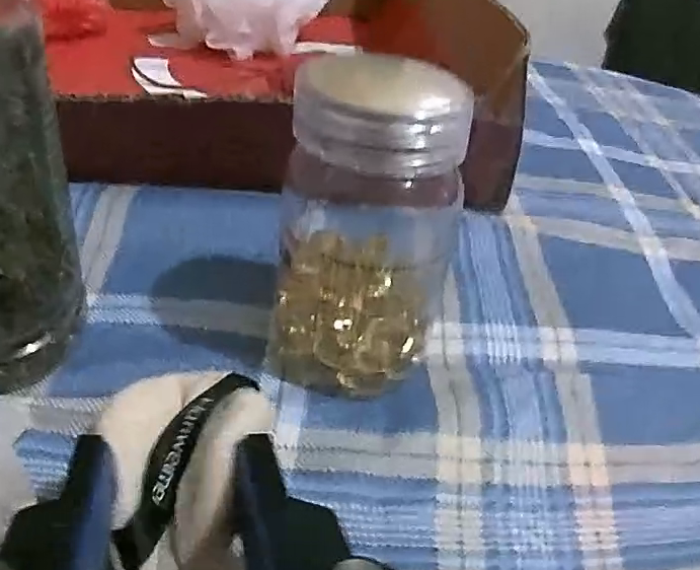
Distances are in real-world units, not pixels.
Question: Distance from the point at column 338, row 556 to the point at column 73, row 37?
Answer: 379 mm.

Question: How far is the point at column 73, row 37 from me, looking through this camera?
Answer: 355 mm.

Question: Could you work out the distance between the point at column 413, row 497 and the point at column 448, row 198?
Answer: 68 mm.

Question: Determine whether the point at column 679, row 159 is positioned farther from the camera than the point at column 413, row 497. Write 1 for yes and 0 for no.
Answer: 1

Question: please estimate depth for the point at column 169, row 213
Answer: 212 mm.

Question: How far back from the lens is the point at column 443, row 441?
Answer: 154 mm.

